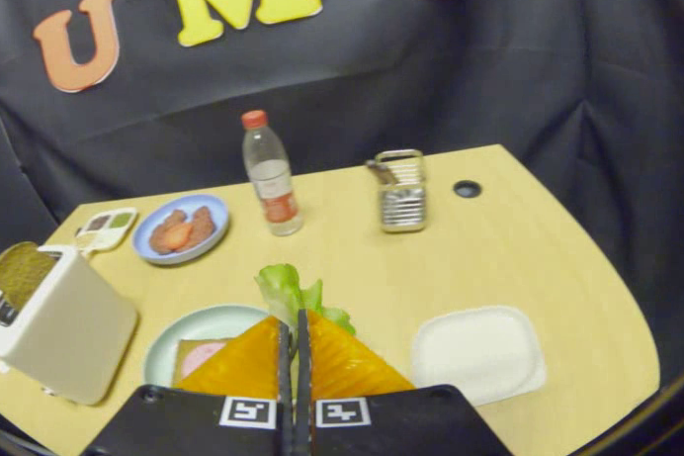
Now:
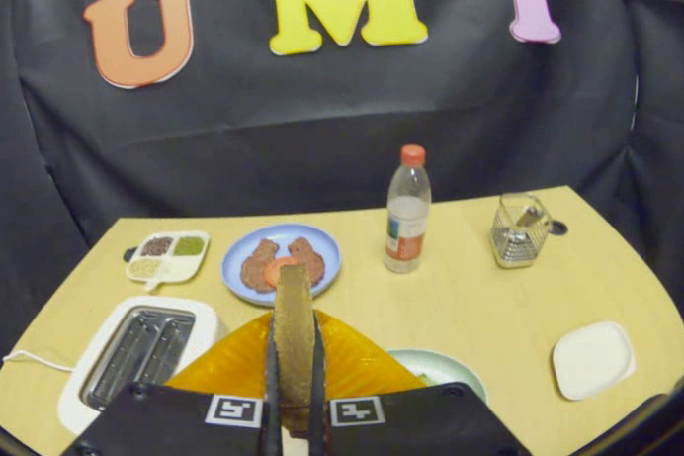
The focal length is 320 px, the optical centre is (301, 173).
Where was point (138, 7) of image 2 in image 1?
[74, 22]
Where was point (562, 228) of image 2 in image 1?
[477, 190]
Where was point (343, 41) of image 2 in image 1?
[241, 25]
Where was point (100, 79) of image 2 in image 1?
[52, 87]
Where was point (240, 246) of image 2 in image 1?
[155, 216]
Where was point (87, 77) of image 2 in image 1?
[43, 87]
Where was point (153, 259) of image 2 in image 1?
[93, 233]
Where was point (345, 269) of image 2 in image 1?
[231, 232]
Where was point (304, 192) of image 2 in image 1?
[228, 168]
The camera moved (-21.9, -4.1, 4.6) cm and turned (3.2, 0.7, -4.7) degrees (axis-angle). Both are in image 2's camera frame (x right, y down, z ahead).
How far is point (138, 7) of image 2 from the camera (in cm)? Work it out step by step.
Match in image 1: (74, 22)
Lens distortion: too large to triangulate
Estimated depth ≈ 62.4 cm
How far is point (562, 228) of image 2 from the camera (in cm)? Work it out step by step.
Match in image 1: (477, 190)
Lens distortion: too large to triangulate
Estimated depth ≈ 47.9 cm
